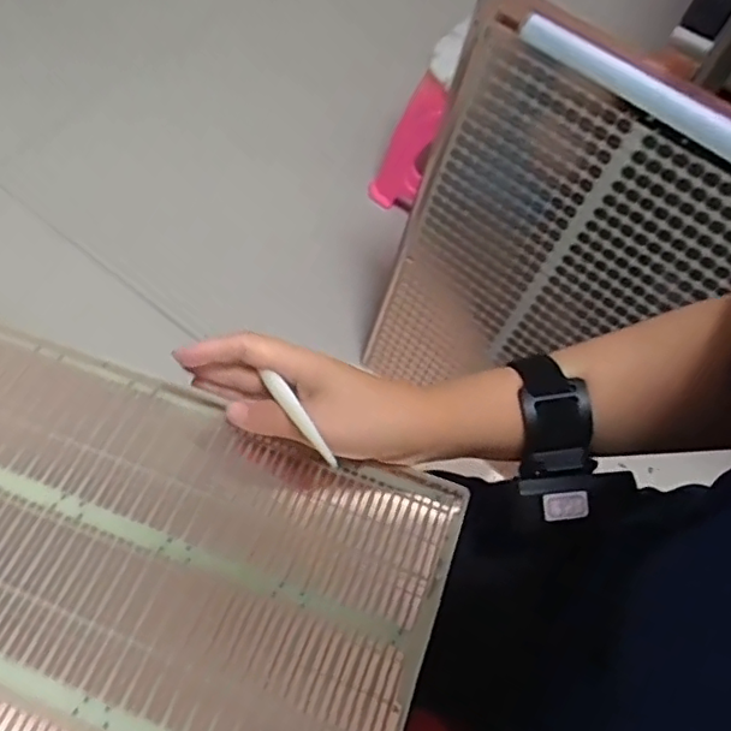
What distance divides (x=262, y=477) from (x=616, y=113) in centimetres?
38.8

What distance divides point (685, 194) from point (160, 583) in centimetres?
48.5

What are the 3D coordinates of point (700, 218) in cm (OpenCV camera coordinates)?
(25.9, -11.3, 56.8)

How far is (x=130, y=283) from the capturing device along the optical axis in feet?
3.21

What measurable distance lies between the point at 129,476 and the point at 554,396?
0.25 m

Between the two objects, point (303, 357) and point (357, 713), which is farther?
point (303, 357)

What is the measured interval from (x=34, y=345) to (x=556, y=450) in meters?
0.34

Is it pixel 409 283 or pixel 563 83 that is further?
pixel 409 283

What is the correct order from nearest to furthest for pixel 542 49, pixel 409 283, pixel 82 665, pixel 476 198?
1. pixel 82 665
2. pixel 542 49
3. pixel 476 198
4. pixel 409 283

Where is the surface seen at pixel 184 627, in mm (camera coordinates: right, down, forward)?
(-97, 141, 348)

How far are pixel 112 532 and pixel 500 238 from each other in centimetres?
47.8

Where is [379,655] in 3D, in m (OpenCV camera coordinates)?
(0.007, 0.154, 0.351)

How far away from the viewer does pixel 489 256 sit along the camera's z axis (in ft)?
2.37

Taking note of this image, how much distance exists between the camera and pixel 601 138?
0.57 meters

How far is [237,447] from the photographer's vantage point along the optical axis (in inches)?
16.53

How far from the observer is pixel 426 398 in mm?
391

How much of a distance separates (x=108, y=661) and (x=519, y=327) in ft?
1.82

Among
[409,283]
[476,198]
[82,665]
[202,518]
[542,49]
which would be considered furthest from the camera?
[409,283]

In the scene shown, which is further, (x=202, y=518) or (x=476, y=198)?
(x=476, y=198)

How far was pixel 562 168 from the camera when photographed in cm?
60.8

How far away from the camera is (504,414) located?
1.271 feet

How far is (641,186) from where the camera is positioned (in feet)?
1.91

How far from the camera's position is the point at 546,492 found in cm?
38.5
